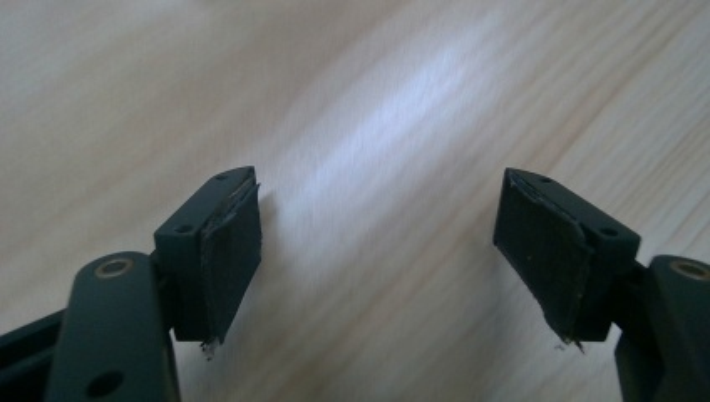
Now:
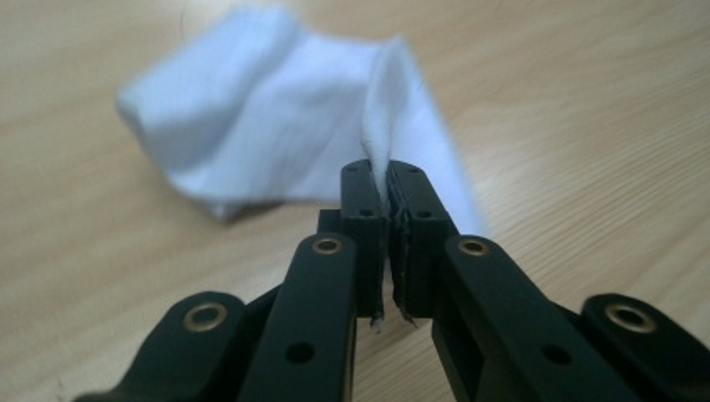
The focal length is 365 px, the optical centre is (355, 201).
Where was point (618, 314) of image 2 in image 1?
on the gripper
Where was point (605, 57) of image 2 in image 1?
out of view
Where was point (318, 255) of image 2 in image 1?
on the gripper
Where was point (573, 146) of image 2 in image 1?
out of view
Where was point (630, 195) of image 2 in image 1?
out of view
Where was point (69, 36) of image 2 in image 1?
out of view
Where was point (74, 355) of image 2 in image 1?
out of view
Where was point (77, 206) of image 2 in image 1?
out of view
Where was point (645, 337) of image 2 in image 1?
on the gripper
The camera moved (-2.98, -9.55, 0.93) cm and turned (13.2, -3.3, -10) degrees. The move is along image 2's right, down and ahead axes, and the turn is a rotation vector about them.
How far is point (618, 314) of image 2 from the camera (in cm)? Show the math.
In image 1: it moves with the camera, so can't triangulate
Depth ≈ 6.0 cm
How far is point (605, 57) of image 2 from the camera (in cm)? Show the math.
In image 1: out of view, so can't triangulate
Depth ≈ 20.6 cm
